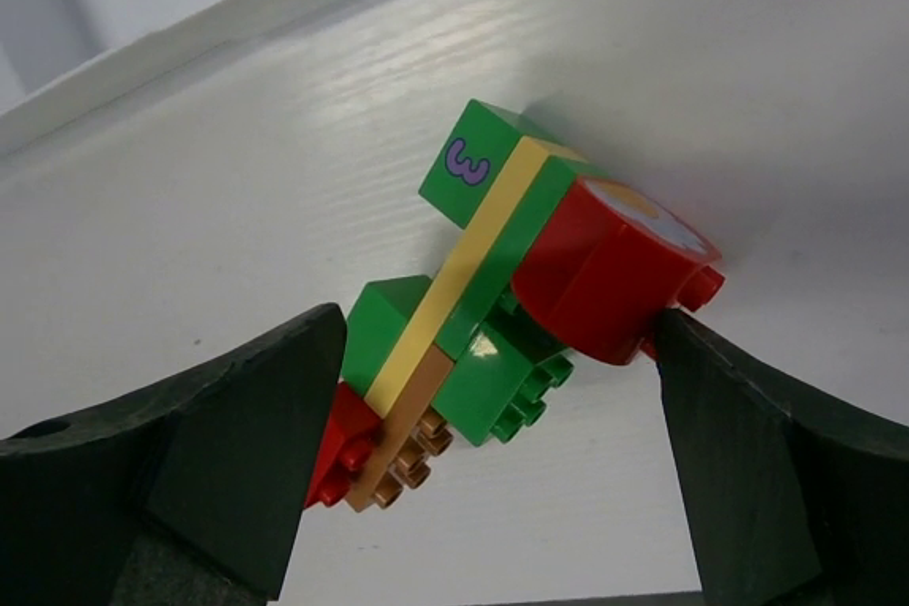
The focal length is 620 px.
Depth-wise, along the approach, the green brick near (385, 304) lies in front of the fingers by 18 millimetres.
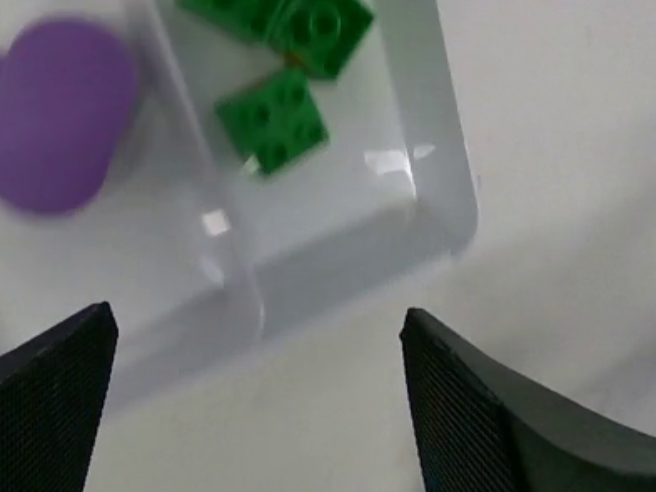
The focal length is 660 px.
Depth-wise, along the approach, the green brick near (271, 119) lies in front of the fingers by 105 millimetres.
